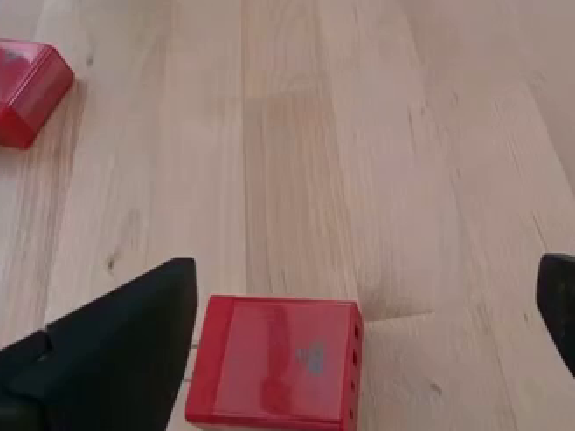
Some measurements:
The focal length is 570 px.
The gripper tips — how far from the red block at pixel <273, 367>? I estimate 9.7 cm.
